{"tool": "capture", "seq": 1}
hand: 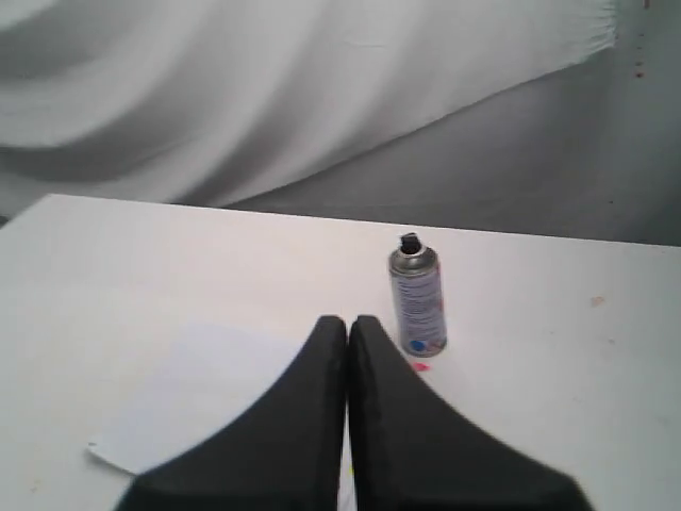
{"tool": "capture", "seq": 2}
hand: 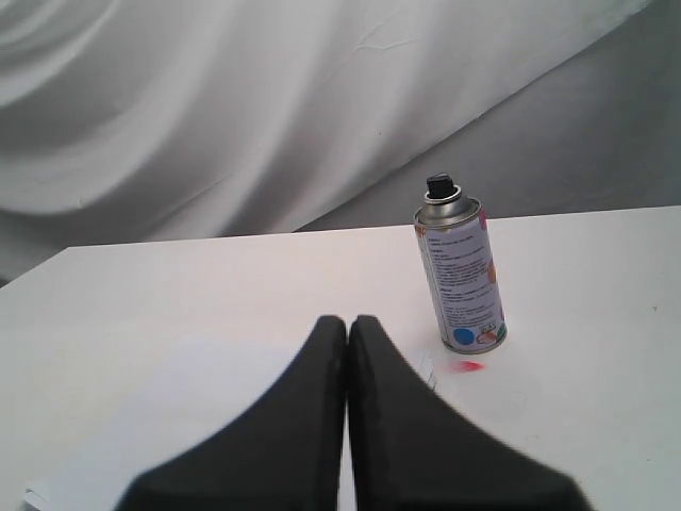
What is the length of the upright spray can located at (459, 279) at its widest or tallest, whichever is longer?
16.7 cm.
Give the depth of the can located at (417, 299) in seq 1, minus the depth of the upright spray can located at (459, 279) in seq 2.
15.1 cm.
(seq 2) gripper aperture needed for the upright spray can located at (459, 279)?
5.7 cm.
